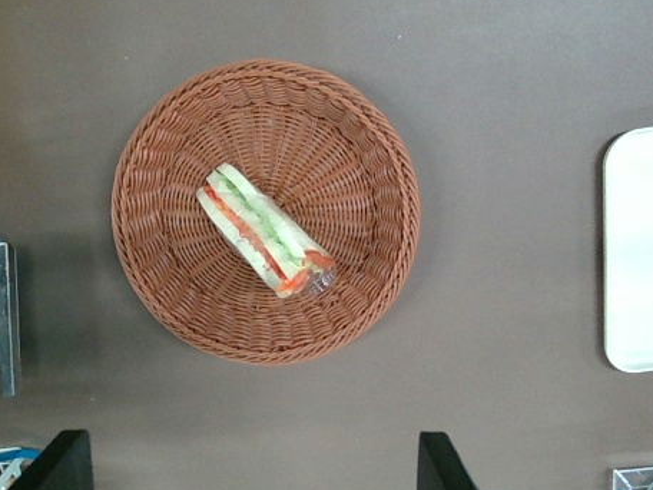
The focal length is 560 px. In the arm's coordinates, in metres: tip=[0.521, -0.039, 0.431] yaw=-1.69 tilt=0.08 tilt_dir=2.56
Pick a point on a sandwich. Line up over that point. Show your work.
Sandwich: pixel (264, 228)
Spot straight below the gripper: (296, 235)
Error right in the picture ≈ -0.028 m
Error up in the picture ≈ 0.005 m
Picture right, in the arm's axes = (cos(yaw), sin(yaw)) = (cos(-1.69), sin(-1.69)) = (-0.119, -0.993)
Picture up, in the arm's axes = (-sin(yaw), cos(yaw)) = (0.993, -0.119)
Move = error right × picture right + error up × picture up = -0.028 × (-0.119, -0.993) + 0.005 × (0.993, -0.119) = (0.008, 0.027) m
Target = tip + move = (0.521, -0.039) + (0.008, 0.027) = (0.529, -0.012) m
Distance to move = √(0.008² + 0.027²) = 0.028 m
Already lined up (within 0.02 m)? 0.028 ≥ 0.02, so no
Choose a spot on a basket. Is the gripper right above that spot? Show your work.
Basket: pixel (168, 169)
Spot straight below the gripper: (296, 235)
Error right in the picture ≈ -0.131 m
Error up in the picture ≈ 0.051 m
Picture right, in the arm's axes = (cos(yaw), sin(yaw)) = (cos(-1.69), sin(-1.69)) = (-0.119, -0.993)
Picture up, in the arm's axes = (-sin(yaw), cos(yaw)) = (0.993, -0.119)
Move = error right × picture right + error up × picture up = -0.131 × (-0.119, -0.993) + 0.051 × (0.993, -0.119) = (0.066, 0.124) m
Target = tip + move = (0.521, -0.039) + (0.066, 0.124) = (0.587, 0.085) m
Distance to move = √(0.066² + 0.124²) = 0.140 m
Lined up (within 0.02 m)? 0.140 ≥ 0.02, so no
